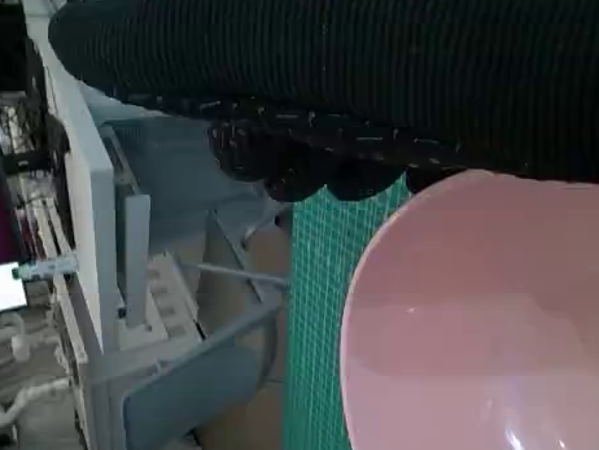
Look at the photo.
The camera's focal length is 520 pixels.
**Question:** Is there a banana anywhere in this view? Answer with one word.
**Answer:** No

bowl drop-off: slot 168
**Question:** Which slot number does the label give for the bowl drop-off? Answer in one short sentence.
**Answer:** The bowl drop-off is slot 168.

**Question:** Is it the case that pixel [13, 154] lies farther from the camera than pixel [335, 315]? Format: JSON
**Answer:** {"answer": true}

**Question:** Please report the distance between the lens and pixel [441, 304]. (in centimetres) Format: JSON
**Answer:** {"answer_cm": 23.3}

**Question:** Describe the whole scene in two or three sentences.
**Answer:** A large, smooth pink bowl fills the lower right, next to a green surface with a grid pattern, and a dark ribbed shape stretches across the top. The view is turned on its side, with a grey-blue chair and a pale desk in the background on the left.

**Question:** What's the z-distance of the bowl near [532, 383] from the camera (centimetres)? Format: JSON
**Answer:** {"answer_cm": 24.7}

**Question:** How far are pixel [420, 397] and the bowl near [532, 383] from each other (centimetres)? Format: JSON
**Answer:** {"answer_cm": 5.5}

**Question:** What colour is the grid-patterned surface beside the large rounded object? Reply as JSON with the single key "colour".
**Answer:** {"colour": "green"}

